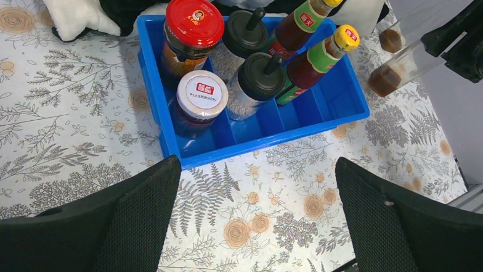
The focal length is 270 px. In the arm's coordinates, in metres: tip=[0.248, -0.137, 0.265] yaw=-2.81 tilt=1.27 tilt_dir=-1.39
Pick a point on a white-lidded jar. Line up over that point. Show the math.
White-lidded jar: pixel (198, 105)
Going straight down, the gripper lands at: (178, 198)
Gap right in the image: about -0.006 m, ignoring height (the point only appears right of the landing spot because of the viewpoint)
Gap up in the image: about 0.097 m
Image right, in the arm's axes = (cos(yaw), sin(yaw)) = (cos(-2.81), sin(-2.81)) = (-0.946, -0.326)
Image up, in the arm's axes = (-sin(yaw), cos(yaw)) = (0.326, -0.946)
Move = gap right * image right + gap up * image up = -0.006 * (-0.946, -0.326) + 0.097 * (0.326, -0.946) = (0.037, -0.090) m
New position = tip + move = (0.248, -0.137) + (0.037, -0.090) = (0.285, -0.227) m
Length of the move = sqrt(0.037^2 + (-0.090)^2) = 0.097 m
Lined up before moving (within 0.02 m)? 0.097 >= 0.02, so no
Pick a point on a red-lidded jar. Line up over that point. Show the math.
Red-lidded jar: pixel (194, 24)
Going straight down, the gripper lands at: (178, 198)
Gap right in the image: about -0.027 m, ignoring height (the point only appears right of the landing spot because of the viewpoint)
Gap up in the image: about 0.173 m
Image right, in the arm's axes = (cos(yaw), sin(yaw)) = (cos(-2.81), sin(-2.81)) = (-0.946, -0.326)
Image up, in the arm's axes = (-sin(yaw), cos(yaw)) = (0.326, -0.946)
Move = gap right * image right + gap up * image up = -0.027 * (-0.946, -0.326) + 0.173 * (0.326, -0.946) = (0.082, -0.155) m
New position = tip + move = (0.248, -0.137) + (0.082, -0.155) = (0.330, -0.292) m
Length of the move = sqrt(0.082^2 + (-0.155)^2) = 0.175 m
Lined up before moving (within 0.02 m)? 0.175 >= 0.02, so no
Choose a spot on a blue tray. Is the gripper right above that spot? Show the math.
Blue tray: pixel (331, 105)
Going straight down, the gripper lands at: (178, 198)
Gap right in the image: about 0.271 m
Gap up in the image: about 0.191 m
Image right, in the arm's axes = (cos(yaw), sin(yaw)) = (cos(-2.81), sin(-2.81)) = (-0.946, -0.326)
Image up, in the arm's axes = (-sin(yaw), cos(yaw)) = (0.326, -0.946)
Move = gap right * image right + gap up * image up = 0.271 * (-0.946, -0.326) + 0.191 * (0.326, -0.946) = (-0.194, -0.269) m
New position = tip + move = (0.248, -0.137) + (-0.194, -0.269) = (0.054, -0.406) m
Length of the move = sqrt((-0.194)^2 + (-0.269)^2) = 0.332 m
Lined up (within 0.02 m)? 0.332 >= 0.02, so no
